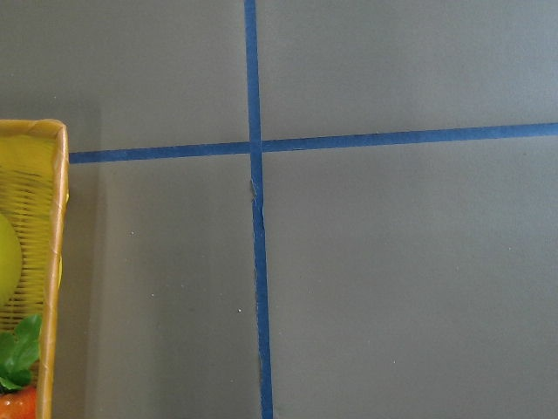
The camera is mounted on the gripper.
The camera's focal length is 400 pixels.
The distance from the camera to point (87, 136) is 14 in.
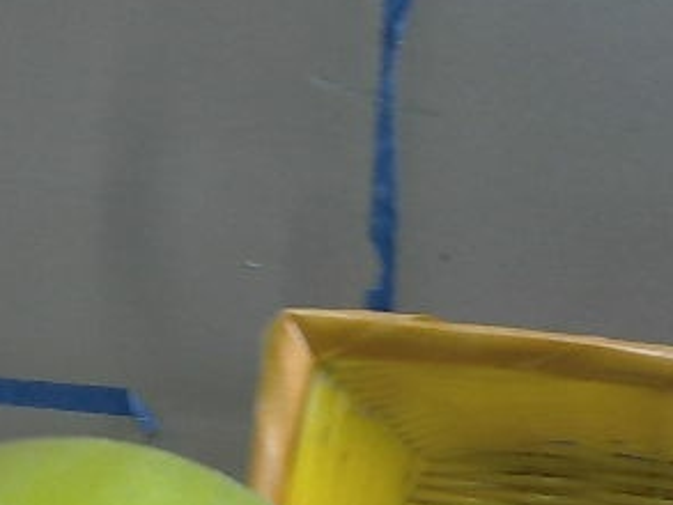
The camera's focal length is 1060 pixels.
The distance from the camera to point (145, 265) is 15 in.
